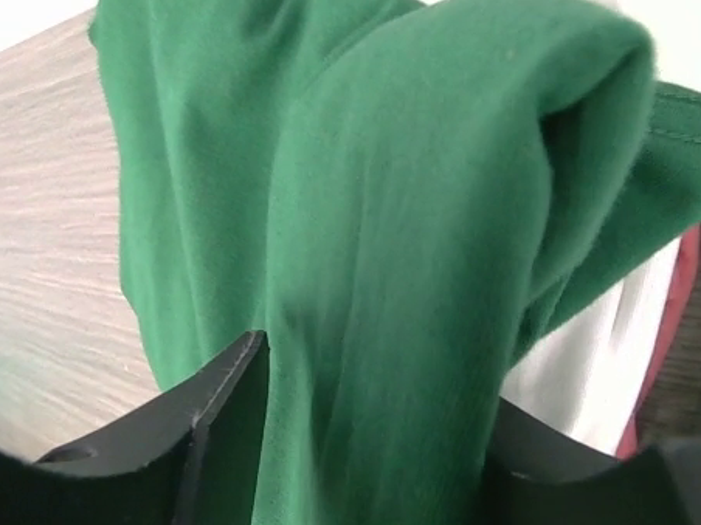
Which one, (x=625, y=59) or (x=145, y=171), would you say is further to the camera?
(x=145, y=171)

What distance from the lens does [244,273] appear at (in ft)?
0.552

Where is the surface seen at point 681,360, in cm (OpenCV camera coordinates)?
(10.6, 3.1, 19.3)

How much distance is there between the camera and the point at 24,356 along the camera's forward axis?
1.964ft

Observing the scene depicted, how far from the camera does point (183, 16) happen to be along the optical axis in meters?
0.168

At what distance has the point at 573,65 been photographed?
0.273 ft

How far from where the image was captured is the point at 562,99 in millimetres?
84

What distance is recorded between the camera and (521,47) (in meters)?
0.086

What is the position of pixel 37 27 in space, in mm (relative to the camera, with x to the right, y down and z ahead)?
(-251, -189, 483)

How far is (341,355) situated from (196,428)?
0.031 metres

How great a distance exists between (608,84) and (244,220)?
0.340 feet

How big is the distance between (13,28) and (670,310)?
516mm

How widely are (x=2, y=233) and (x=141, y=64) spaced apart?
1.605 ft

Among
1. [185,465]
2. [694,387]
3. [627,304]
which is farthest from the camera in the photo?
[694,387]

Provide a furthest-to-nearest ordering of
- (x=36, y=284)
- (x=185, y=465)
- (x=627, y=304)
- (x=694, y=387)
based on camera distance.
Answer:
(x=36, y=284) > (x=694, y=387) > (x=627, y=304) > (x=185, y=465)

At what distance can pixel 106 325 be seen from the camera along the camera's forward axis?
0.470 metres

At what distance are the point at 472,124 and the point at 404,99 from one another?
0.017 m

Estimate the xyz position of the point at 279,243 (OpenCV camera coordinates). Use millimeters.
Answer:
(-16, -4, 135)

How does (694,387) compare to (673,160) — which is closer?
(673,160)

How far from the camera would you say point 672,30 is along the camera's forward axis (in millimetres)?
151

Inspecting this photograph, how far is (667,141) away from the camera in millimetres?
111

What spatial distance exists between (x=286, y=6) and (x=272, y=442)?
0.107m

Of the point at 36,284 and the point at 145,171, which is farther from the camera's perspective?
the point at 36,284
